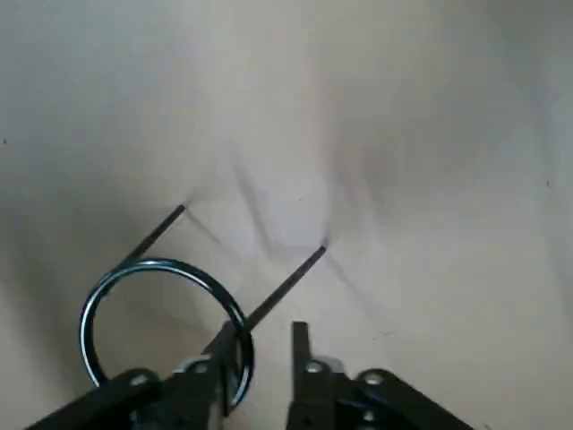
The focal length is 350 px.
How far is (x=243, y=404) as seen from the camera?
0.967 ft

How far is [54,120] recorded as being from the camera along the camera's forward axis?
276 millimetres

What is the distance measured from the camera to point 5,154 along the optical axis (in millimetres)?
288

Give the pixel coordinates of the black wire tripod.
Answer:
(160, 265)

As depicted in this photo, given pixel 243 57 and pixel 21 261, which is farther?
pixel 21 261

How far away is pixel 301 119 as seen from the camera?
0.246 meters

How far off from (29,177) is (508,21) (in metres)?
0.373

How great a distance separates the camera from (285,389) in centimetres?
28.6

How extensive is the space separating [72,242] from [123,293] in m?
0.061

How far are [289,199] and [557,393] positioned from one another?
0.240 metres

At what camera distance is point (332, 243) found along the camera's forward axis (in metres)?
0.258

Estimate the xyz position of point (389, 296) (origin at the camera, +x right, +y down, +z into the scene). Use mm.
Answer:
(76, 60, 258)

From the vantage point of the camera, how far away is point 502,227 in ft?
0.778

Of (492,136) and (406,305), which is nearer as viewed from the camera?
(492,136)

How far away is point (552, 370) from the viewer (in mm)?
248

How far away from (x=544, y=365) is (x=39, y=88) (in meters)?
0.436

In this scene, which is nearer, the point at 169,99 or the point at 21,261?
the point at 169,99

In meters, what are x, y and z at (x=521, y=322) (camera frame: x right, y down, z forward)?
(0.167, 0.076, 0.246)
